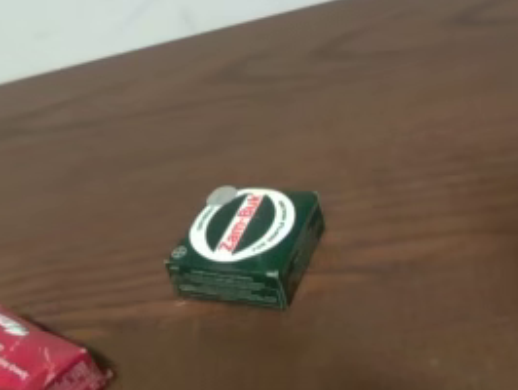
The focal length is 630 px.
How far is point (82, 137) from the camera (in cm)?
50.5
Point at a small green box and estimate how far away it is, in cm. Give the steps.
Pixel: (240, 256)
Edge pixels: (186, 237), (312, 252)
Size in pixels = √((312 - 186)² + (252 - 237)²) = 127 px
Physical size ≈ 6.5 cm
Distance from the camera = focal length · physical size / size in pixels = 630 · 6.5 / 127 = 32.2 cm
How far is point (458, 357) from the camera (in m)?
0.268
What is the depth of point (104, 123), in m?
0.515
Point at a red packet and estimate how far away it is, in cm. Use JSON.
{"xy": [37, 379], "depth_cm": 26.9}
